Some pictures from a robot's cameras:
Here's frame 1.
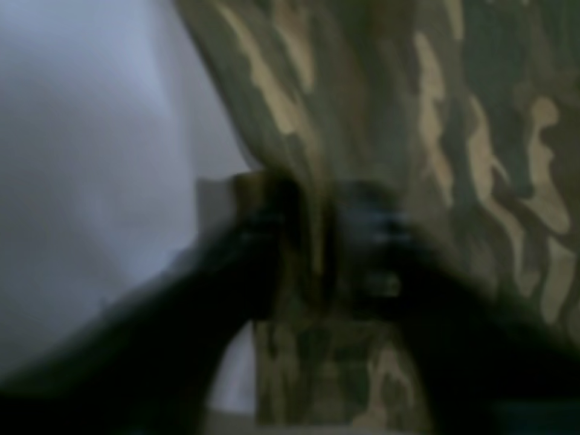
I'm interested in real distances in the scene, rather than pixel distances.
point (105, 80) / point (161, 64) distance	3.2 centimeters
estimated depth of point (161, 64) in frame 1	14.4 centimeters
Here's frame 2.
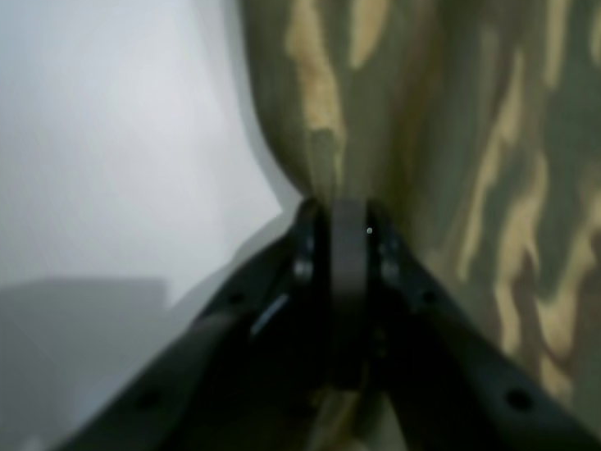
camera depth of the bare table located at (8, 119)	12.0 centimeters
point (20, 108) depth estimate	12.0 centimeters
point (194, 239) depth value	11.8 centimeters
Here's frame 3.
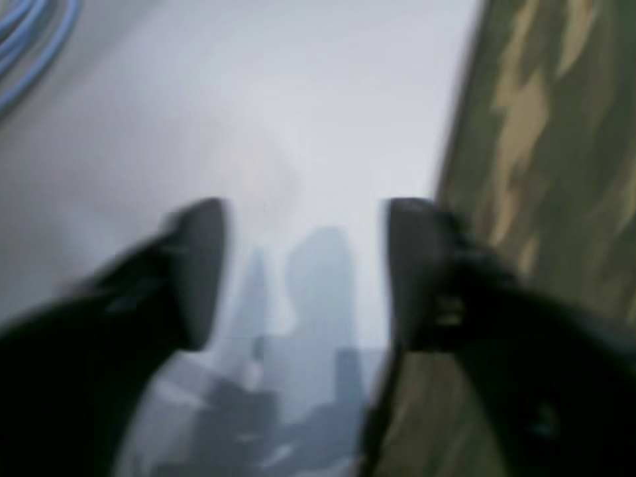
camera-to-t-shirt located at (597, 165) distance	15.3 centimeters
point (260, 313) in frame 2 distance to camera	8.2 centimeters
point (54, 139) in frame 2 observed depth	12.0 centimeters
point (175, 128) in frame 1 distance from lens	15.3 centimeters
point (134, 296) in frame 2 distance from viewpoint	11.8 centimeters
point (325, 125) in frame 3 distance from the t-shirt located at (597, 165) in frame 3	11.6 centimeters
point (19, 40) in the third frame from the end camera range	16.4 centimeters
